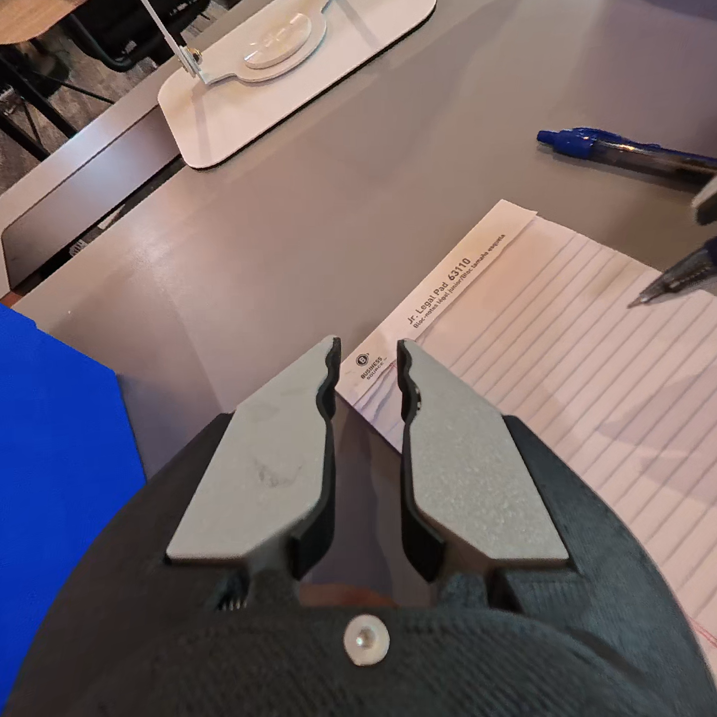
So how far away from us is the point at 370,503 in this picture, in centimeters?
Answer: I'd say 15.6 centimeters.
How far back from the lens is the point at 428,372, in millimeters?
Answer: Roughly 110 millimeters from the viewpoint.
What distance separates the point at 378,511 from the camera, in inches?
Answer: The depth is 6.0 inches.
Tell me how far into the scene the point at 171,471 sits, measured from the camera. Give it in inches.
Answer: Estimated at 3.1 inches.
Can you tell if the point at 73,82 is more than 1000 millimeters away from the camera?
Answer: Yep.
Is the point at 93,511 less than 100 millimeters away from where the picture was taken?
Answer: Nope.
